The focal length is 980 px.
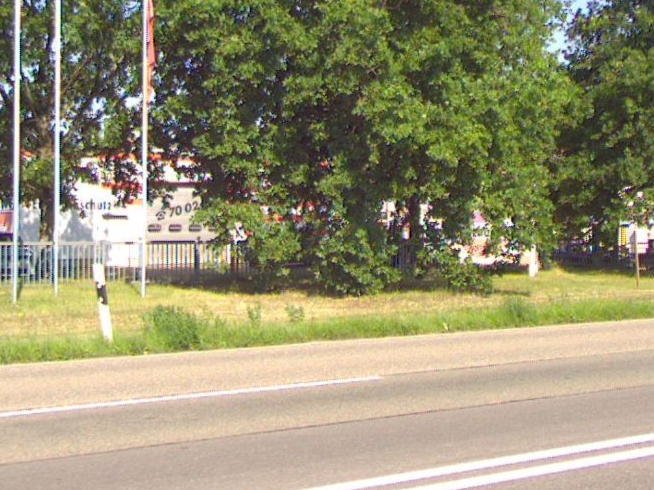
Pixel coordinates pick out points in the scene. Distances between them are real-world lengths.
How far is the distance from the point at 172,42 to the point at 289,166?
18.4ft

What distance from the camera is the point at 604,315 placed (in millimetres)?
15604

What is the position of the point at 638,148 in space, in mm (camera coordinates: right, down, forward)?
(9286, -2830, 30666)

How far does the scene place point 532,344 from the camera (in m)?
11.6

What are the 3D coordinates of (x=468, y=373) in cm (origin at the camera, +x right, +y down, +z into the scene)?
(127, 113, 929)

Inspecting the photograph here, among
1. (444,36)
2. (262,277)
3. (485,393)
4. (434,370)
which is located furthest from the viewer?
(262,277)

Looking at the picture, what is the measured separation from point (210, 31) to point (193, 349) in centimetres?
1101

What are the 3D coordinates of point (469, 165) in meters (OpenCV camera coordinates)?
(3.04, -1.69, 21.71)

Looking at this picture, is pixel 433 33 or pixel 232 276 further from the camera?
pixel 232 276

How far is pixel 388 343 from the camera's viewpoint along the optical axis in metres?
11.6

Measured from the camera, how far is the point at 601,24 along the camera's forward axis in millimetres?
34976

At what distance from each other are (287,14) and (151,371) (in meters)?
12.9

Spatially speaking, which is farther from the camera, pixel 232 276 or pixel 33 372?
pixel 232 276

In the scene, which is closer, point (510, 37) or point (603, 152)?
point (510, 37)

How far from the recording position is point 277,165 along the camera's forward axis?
22.4 m

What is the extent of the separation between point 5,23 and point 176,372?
16.4 metres

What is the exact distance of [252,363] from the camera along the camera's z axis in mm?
10007

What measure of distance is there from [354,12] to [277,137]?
3474 mm

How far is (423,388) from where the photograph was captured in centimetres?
843

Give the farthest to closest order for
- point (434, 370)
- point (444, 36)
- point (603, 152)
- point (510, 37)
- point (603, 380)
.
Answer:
point (603, 152) → point (510, 37) → point (444, 36) → point (434, 370) → point (603, 380)

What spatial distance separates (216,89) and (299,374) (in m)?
13.1

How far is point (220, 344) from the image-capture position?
1156 cm

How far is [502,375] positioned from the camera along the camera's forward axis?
911 centimetres
